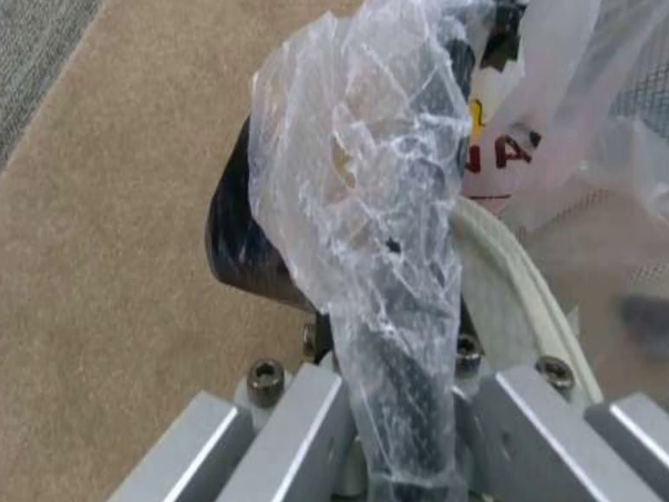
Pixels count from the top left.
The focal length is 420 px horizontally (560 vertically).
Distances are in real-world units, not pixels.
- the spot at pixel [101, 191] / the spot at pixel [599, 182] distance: 42 cm
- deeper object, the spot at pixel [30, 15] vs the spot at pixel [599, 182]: the spot at pixel [30, 15]
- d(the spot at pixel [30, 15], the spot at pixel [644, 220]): 57 cm
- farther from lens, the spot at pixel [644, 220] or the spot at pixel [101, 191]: the spot at pixel [101, 191]
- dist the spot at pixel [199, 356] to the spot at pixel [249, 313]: 5 cm
